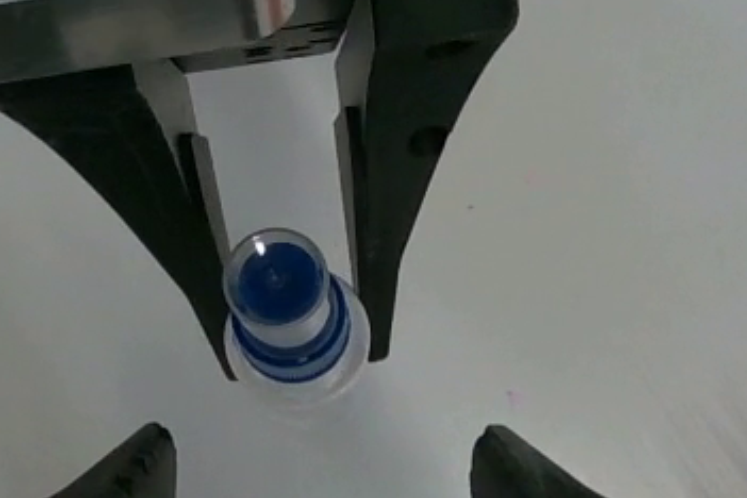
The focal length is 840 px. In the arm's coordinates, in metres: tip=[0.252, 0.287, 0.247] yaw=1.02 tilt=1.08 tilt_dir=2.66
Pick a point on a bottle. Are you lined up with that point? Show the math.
Bottle: at (281, 311)
Going straight down, the gripper lands at: (400, 492)
Offset right in the picture ≈ -0.004 m
Offset up in the picture ≈ 0.020 m
Picture right, in the arm's axes = (cos(yaw), sin(yaw)) = (cos(1.02), sin(1.02)) = (0.523, 0.852)
Picture up, in the arm's axes = (-sin(yaw), cos(yaw)) = (-0.852, 0.523)
Move = offset right × picture right + offset up × picture up = -0.004 × (0.523, 0.852) + 0.020 × (-0.852, 0.523) = (-0.019, 0.007) m
Target = tip + move = (0.252, 0.287) + (-0.019, 0.007) = (0.233, 0.294) m
Length of the move = √((-0.019)² + 0.007²) = 0.02025 m
Lined up (within 0.02 m)? 0.02025 ≥ 0.02, so no
